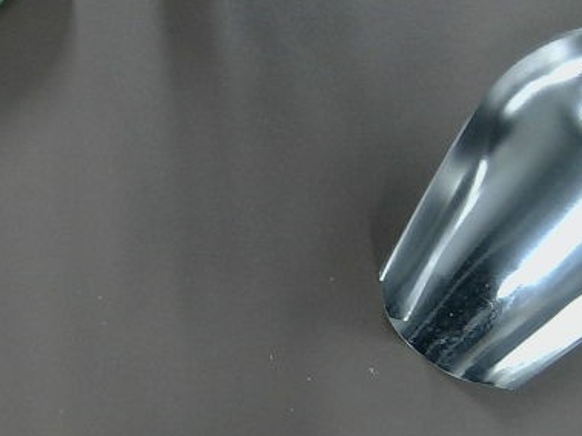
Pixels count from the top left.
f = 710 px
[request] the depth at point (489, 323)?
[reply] 297 millimetres
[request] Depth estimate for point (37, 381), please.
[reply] 316 millimetres
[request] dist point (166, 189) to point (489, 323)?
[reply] 153 millimetres
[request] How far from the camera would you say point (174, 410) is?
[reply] 310 millimetres
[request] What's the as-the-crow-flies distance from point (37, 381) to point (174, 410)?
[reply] 66 millimetres
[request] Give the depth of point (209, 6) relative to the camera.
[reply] 337 millimetres
